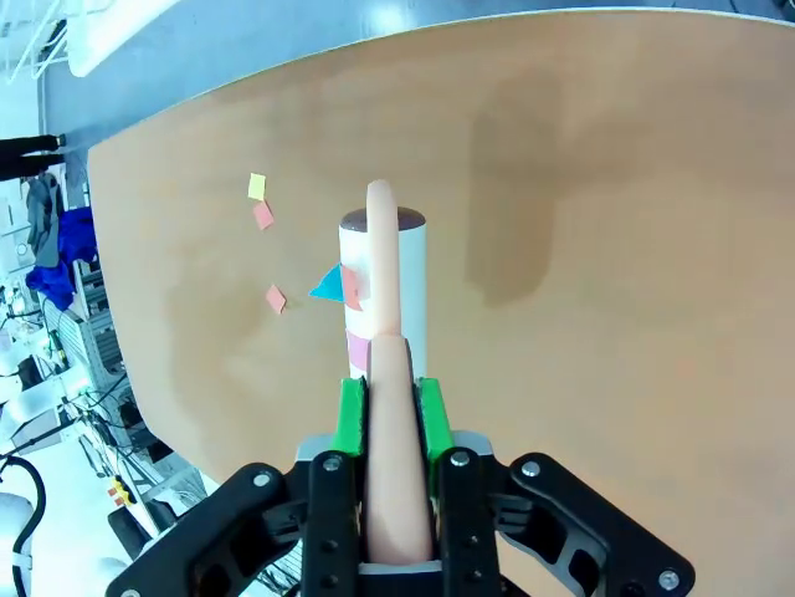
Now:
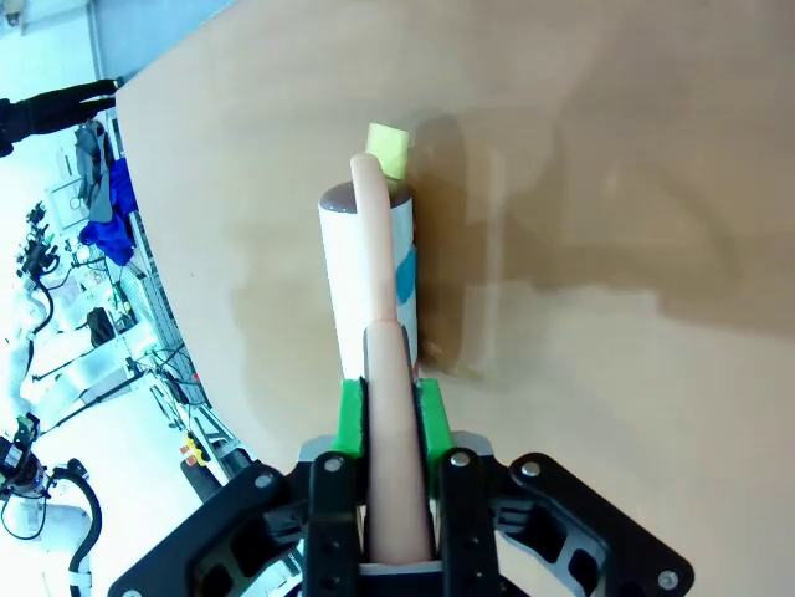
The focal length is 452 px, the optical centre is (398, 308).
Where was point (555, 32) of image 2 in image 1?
[321, 126]
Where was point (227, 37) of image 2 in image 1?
[181, 122]
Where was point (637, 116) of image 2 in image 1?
[349, 157]
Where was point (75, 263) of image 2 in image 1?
[10, 313]
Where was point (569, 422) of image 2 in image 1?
[345, 317]
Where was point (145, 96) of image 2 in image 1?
[116, 154]
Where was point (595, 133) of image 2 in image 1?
[335, 167]
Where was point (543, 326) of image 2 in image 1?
[325, 263]
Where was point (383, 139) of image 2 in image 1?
[257, 181]
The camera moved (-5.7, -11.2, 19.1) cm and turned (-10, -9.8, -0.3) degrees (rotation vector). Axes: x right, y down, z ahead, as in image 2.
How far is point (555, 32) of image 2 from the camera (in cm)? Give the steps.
Match in image 1: (321, 126)
Lens distortion: too large to triangulate
Depth ≈ 12.5 cm
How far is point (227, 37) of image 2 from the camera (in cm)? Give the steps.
Match in image 1: (181, 122)
Lens distortion: too large to triangulate
Depth ≈ 25.7 cm
